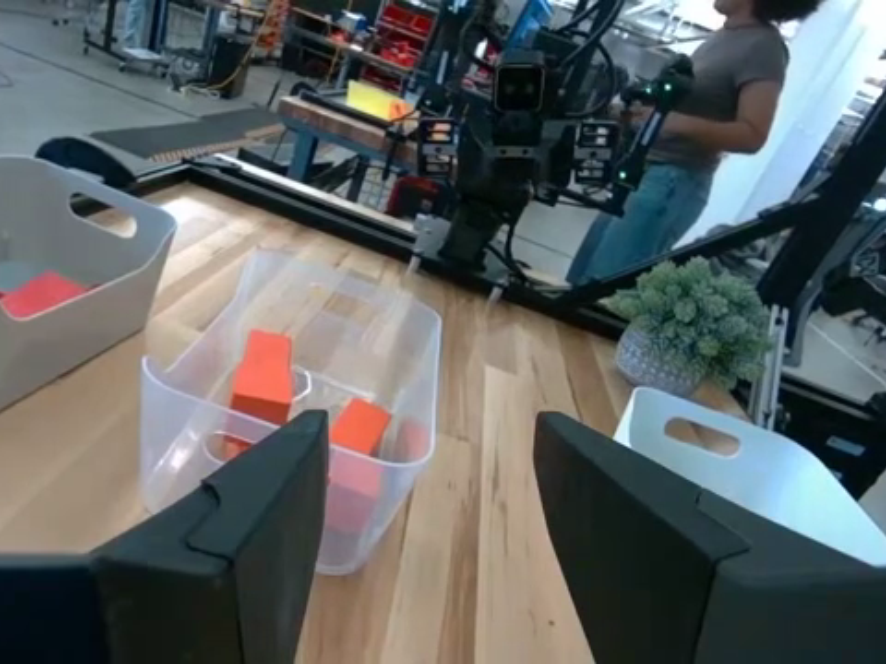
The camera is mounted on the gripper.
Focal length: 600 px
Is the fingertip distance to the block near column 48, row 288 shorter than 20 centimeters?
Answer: no
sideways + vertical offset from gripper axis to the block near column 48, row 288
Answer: 22.1 centimeters to the left, 4.1 centimeters down
